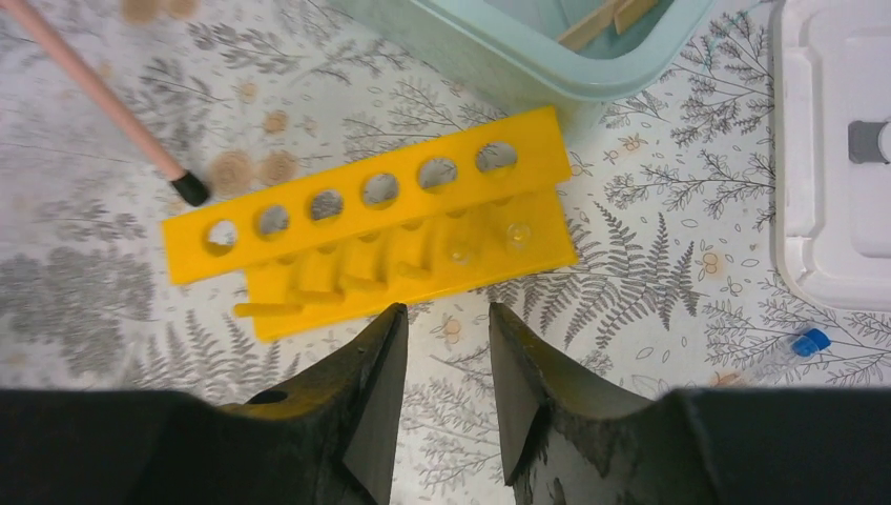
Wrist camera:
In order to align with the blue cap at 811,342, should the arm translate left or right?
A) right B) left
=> A) right
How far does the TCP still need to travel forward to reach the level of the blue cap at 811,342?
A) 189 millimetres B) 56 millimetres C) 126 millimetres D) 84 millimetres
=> B) 56 millimetres
